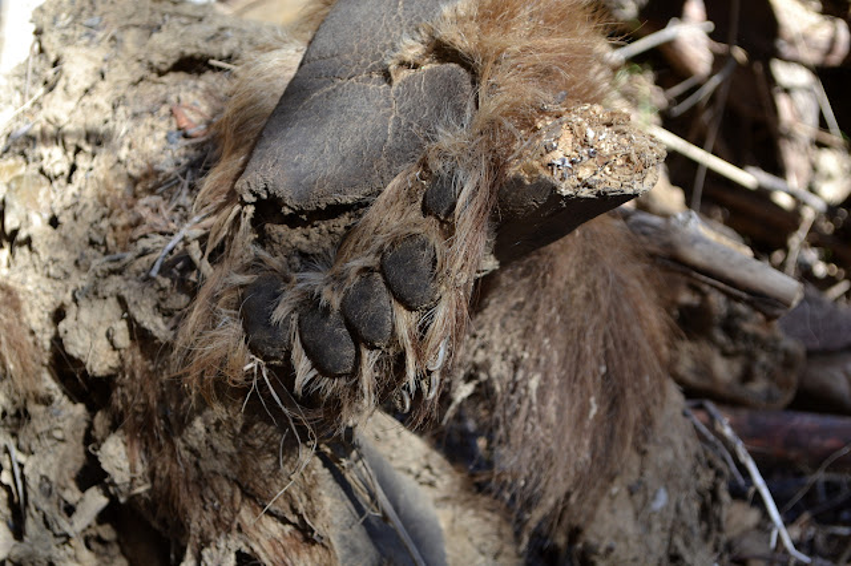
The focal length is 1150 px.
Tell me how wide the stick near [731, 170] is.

~0.8 cm

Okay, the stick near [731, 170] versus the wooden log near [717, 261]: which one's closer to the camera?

the wooden log

